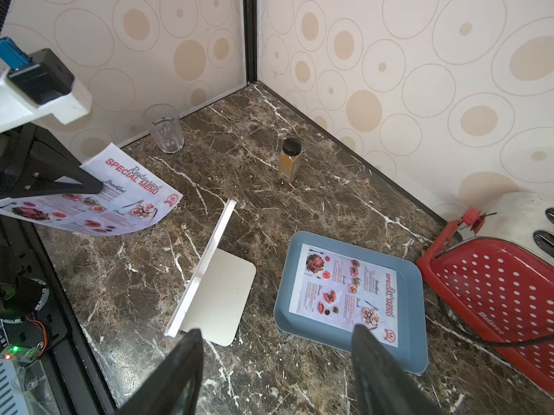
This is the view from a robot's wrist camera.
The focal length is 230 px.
[INFO] the red toaster at (524, 278) along-axis distance ahead of gripper: 20.1 cm
[INFO] axial distance tip to the whitish menu holder at (212, 303): 24.7 cm
[INFO] the red toaster at (524, 278) L-R distance from jaws: right 36.1 cm
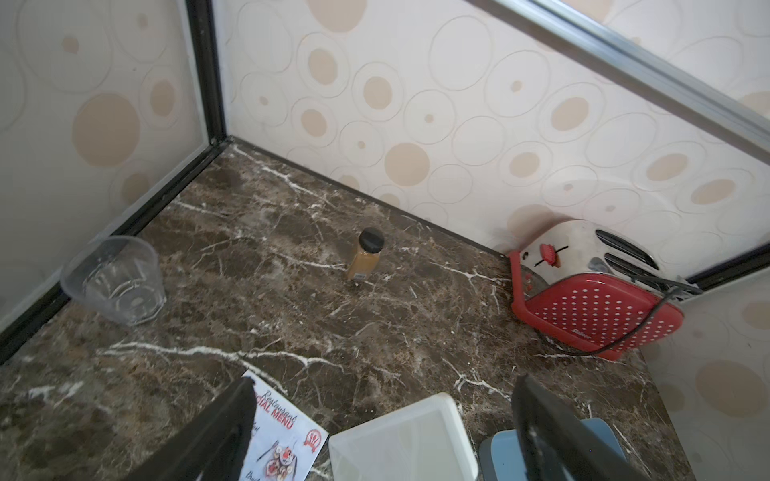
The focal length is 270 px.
[INFO] the spice jar at (370, 239) along-axis distance ahead of gripper: 33.5 cm
[INFO] the spice jar at (370, 239) L-R distance from jaws: left 1.8 cm
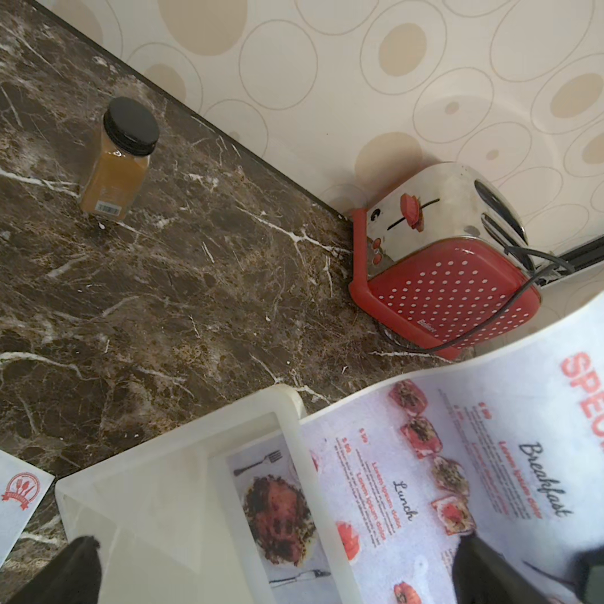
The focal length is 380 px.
[INFO] the spice jar at (128, 132) along-axis distance ahead of gripper: 28.1 cm
[INFO] the spice jar at (128, 132) L-R distance from jaws: left 11.6 cm
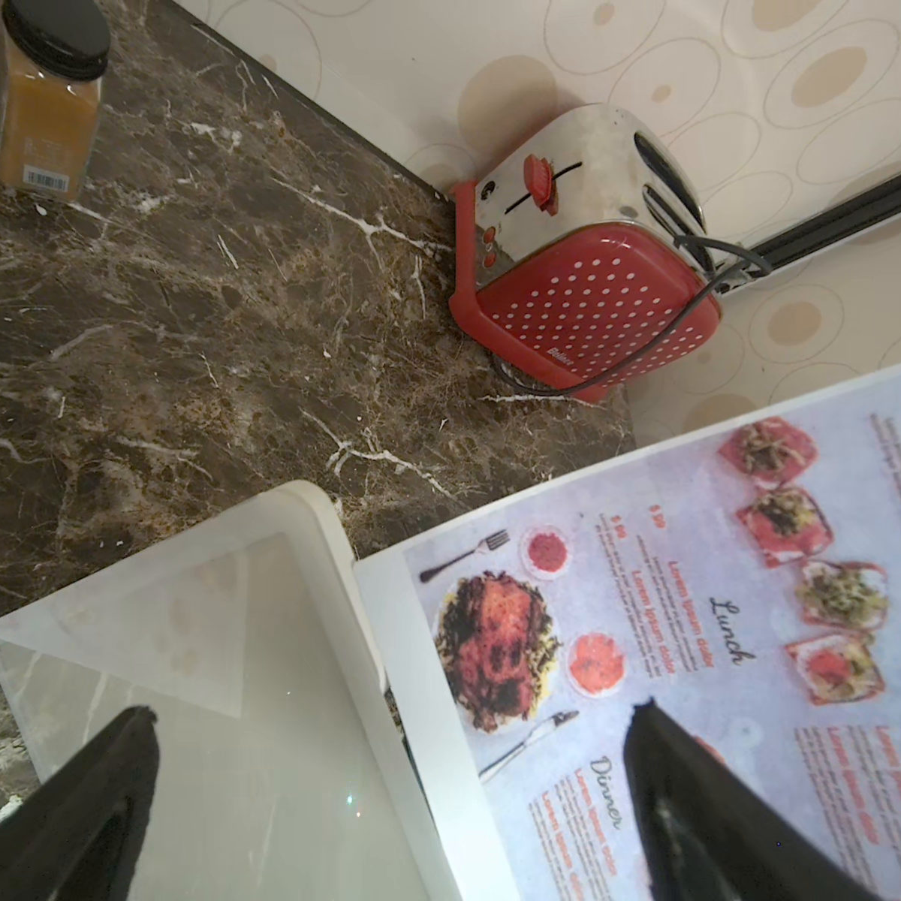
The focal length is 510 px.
[INFO] the whitish menu holder at (216, 630) along-axis distance ahead of gripper: 5.2 cm
[INFO] the spice jar at (56, 32) L-R distance from jaws: left 15.2 cm
